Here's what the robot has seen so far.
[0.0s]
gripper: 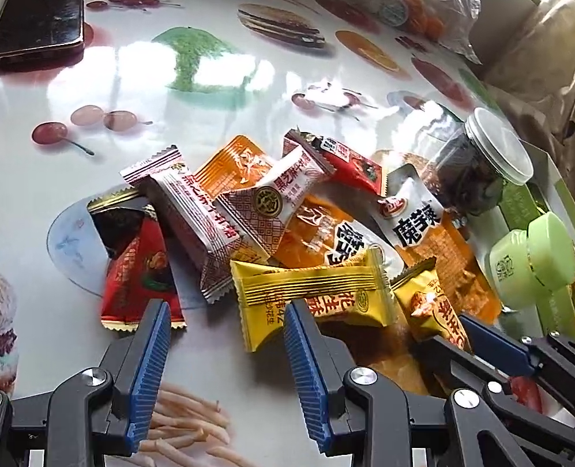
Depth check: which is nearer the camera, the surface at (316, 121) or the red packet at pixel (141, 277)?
the red packet at pixel (141, 277)
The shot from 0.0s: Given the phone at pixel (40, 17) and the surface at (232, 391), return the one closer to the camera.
the surface at (232, 391)
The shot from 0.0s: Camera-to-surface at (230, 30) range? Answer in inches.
approximately 10.7 inches
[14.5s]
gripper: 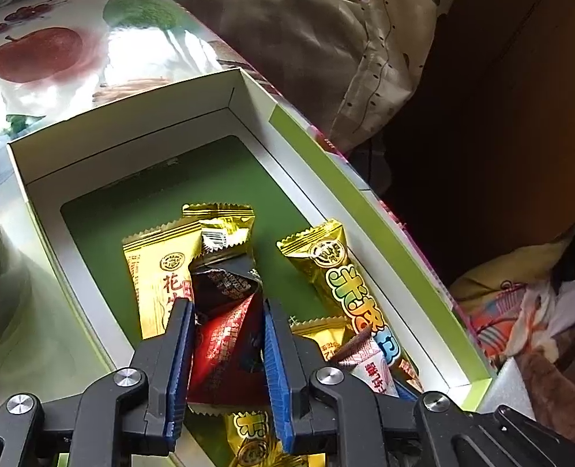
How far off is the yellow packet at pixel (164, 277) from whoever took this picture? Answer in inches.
approximately 5.6 inches
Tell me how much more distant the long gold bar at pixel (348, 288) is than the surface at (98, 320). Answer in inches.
approximately 1.2 inches
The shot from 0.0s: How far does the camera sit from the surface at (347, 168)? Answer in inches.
approximately 8.0 inches
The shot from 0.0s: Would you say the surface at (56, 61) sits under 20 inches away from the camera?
yep
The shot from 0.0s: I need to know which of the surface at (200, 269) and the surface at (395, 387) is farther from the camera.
the surface at (200, 269)
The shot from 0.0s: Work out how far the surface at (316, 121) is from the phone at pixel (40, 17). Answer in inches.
approximately 9.1 inches
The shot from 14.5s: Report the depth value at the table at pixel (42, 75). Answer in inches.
approximately 7.7 inches
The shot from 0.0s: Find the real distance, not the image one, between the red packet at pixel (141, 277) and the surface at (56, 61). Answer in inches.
approximately 6.9 inches
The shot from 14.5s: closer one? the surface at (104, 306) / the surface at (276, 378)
the surface at (276, 378)
